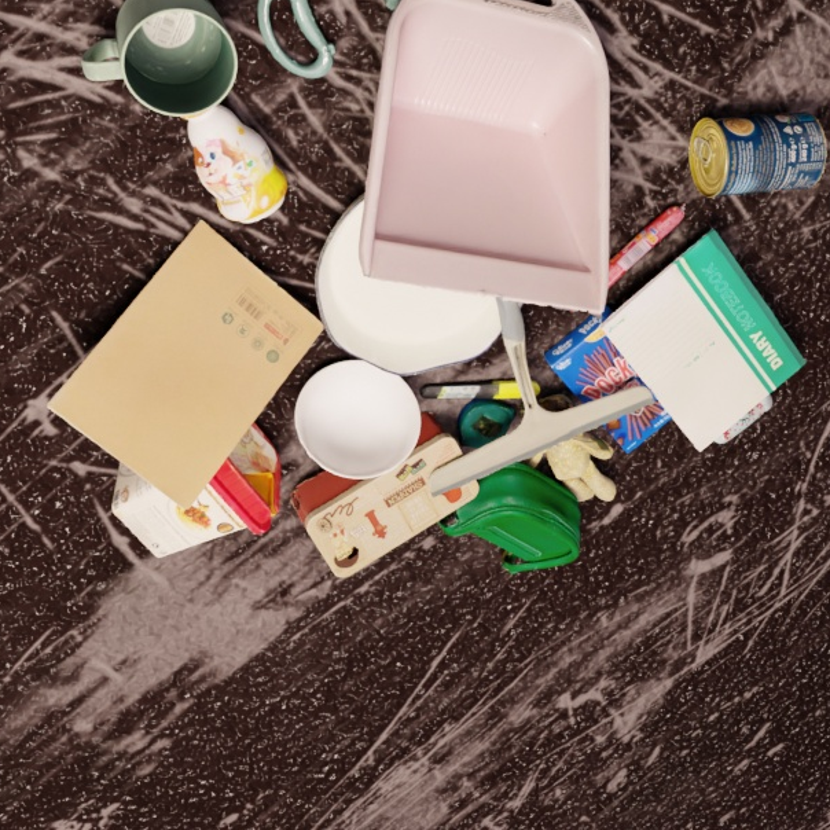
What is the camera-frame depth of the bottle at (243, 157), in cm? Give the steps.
Edge pixels: (204, 111), (267, 217)
Physical size across the view ≈ 10.3 cm
Size in the image = √((267 − 204)² + (217 − 111)²) = 123 px
Focal length ≈ 1260 px
Depth = focal length × physical size ÷ size in the image = 1260 × 10.3 ÷ 123 = 105.5 cm
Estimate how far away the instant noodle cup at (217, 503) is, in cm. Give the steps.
Edge pixels: (113, 515), (280, 463)
Physical size across the view ≈ 16.2 cm
Size in the image = √((280 − 113)² + (515 − 463)²) = 175 px
Depth = focal length × physical size ÷ size in the image = 1260 × 16.2 ÷ 175 = 116.6 cm
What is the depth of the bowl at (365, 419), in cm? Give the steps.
Edge pixels: (293, 421), (421, 421)
Physical size across the view ≈ 12.3 cm
Size in the image = 421 − 293 = 128 px
Depth = focal length × physical size ÷ size in the image = 1260 × 12.3 ÷ 128 = 121.1 cm
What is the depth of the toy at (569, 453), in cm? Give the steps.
Edge pixels: (540, 399), (616, 495)
Physical size across the view ≈ 12.9 cm
Size in the image = √((616 − 540)² + (495 − 399)²) = 122 px
Depth = focal length × physical size ÷ size in the image = 1260 × 12.9 ÷ 122 = 133.2 cm
